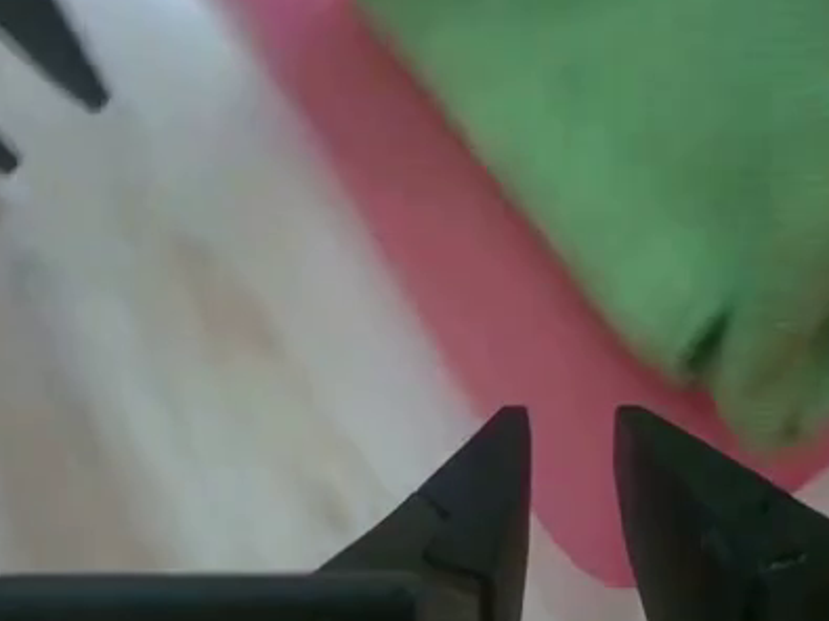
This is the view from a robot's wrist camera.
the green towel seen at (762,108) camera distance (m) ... 0.14
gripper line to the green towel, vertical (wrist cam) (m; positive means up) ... 0.05
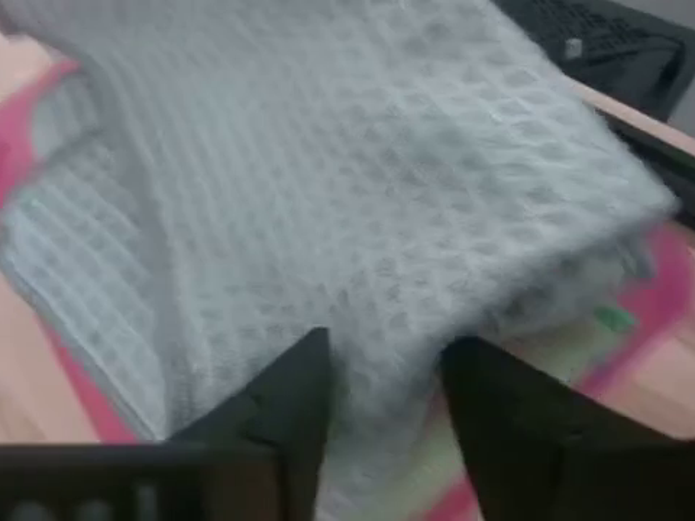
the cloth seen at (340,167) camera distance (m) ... 0.12
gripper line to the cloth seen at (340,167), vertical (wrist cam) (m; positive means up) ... 0.04
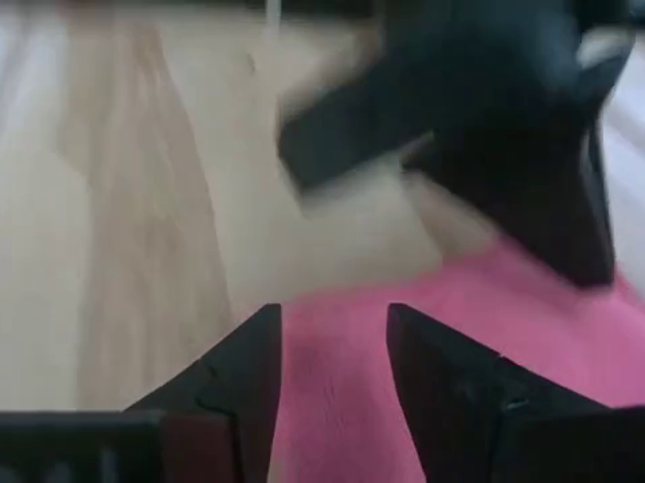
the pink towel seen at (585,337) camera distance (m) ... 0.16
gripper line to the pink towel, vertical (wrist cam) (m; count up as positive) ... -0.03
